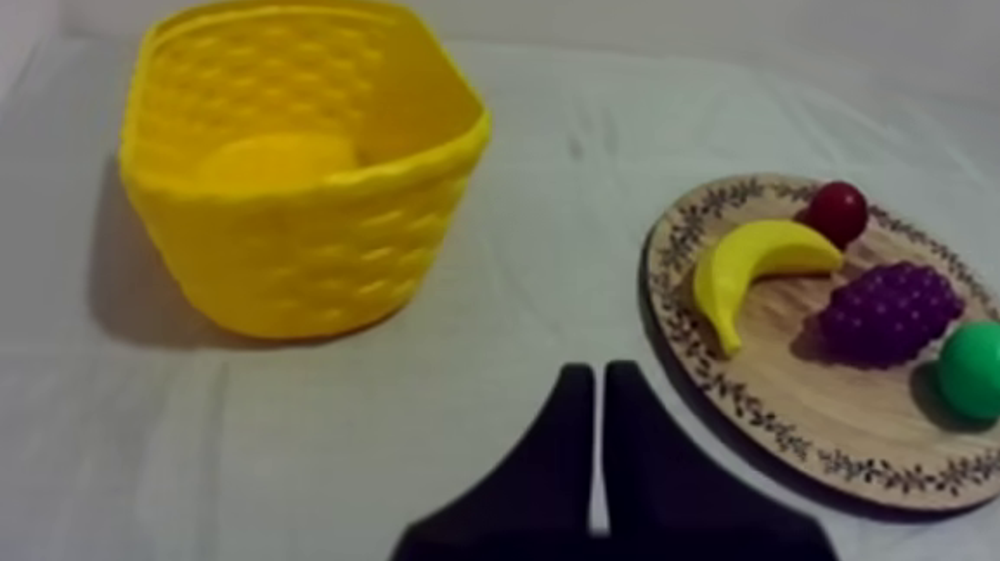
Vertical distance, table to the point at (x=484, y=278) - 0.00 metres
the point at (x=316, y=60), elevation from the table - 0.06 metres
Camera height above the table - 0.28 metres
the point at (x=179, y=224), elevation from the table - 0.10 metres
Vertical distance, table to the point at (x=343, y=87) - 0.04 metres
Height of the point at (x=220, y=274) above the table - 0.06 metres
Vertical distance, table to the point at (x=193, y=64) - 0.08 metres
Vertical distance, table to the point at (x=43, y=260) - 0.00 metres
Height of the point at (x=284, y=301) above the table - 0.04 metres
